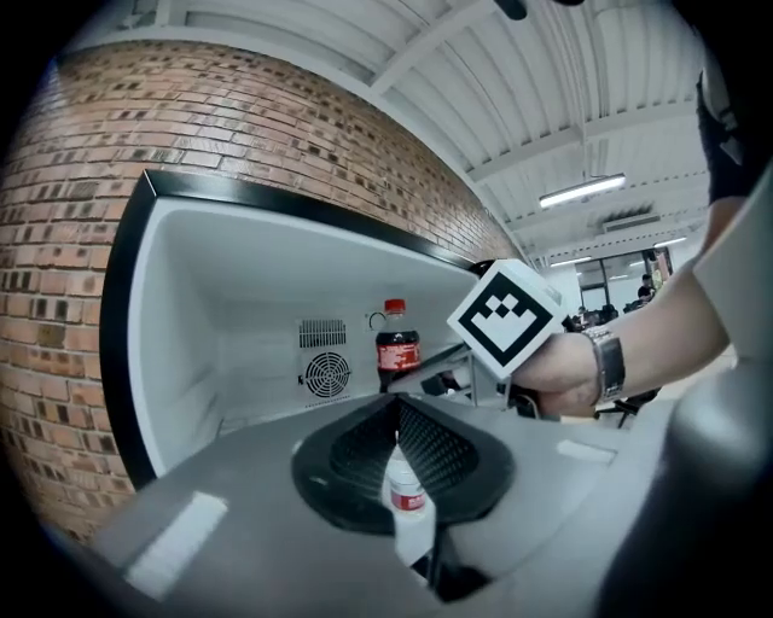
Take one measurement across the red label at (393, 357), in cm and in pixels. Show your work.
True size ≈ 5.1 cm
Edges: (379, 358), (418, 356)
Size in the image = sqrt((418 - 379)^2 + (358 - 356)^2) = 39 px
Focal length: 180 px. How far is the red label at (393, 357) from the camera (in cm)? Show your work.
Distance = focal length * true size / size in the image = 180 * 5.1 / 39 = 23.5 cm
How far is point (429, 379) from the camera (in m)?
0.167
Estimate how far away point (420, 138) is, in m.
1.088
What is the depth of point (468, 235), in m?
1.317
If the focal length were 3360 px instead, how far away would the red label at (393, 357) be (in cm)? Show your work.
Distance = focal length * true size / size in the image = 3360 * 5.1 / 39 = 439.4 cm
